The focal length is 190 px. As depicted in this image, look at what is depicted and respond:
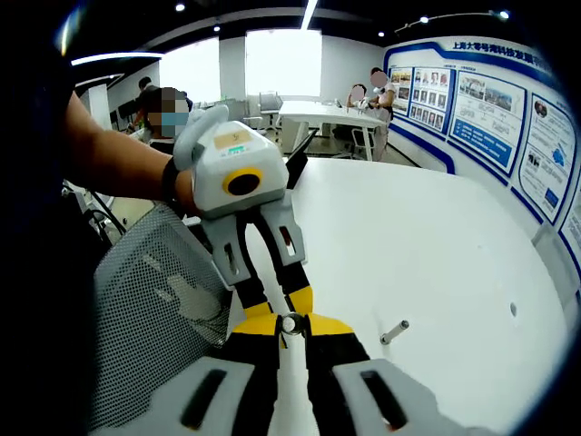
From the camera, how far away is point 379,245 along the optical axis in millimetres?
345

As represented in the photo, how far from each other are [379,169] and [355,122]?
1530 millimetres

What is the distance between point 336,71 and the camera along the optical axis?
3.250 m

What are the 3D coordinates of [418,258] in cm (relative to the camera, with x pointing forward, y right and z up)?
(31.6, 24.4, -6.7)

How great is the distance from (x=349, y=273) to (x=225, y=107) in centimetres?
28.3

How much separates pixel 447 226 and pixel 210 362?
0.561m

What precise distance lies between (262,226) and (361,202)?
1.158 ft

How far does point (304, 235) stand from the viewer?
0.364 metres

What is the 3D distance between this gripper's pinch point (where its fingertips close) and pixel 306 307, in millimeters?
28

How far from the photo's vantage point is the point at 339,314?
0.790 feet

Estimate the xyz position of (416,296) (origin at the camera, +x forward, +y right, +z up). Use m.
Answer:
(0.254, 0.202, -0.120)

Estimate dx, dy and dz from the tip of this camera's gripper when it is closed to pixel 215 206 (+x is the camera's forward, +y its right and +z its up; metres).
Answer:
(0.013, -0.065, 0.075)

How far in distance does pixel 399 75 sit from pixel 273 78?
109.01 inches

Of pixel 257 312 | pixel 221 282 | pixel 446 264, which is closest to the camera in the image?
pixel 257 312

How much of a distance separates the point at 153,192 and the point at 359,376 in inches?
11.16

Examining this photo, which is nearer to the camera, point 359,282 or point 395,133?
point 359,282

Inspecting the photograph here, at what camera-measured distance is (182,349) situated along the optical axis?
0.564 ft

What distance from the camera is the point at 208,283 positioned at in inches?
9.87

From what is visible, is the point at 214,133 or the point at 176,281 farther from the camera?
the point at 176,281

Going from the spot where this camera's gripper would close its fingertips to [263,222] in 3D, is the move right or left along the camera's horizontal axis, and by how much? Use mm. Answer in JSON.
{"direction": "left", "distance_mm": 31}

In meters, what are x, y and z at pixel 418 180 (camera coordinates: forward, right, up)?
(0.593, 0.466, 0.164)

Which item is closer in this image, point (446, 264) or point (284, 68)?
point (446, 264)

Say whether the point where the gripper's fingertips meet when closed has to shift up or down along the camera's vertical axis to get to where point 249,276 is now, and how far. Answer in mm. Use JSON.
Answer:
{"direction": "up", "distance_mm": 19}

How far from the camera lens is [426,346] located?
185mm

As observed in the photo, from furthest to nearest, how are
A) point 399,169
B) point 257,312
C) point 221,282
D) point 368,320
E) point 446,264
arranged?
point 399,169
point 446,264
point 221,282
point 368,320
point 257,312

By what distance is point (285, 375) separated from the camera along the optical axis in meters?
0.176

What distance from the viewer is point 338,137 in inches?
93.49
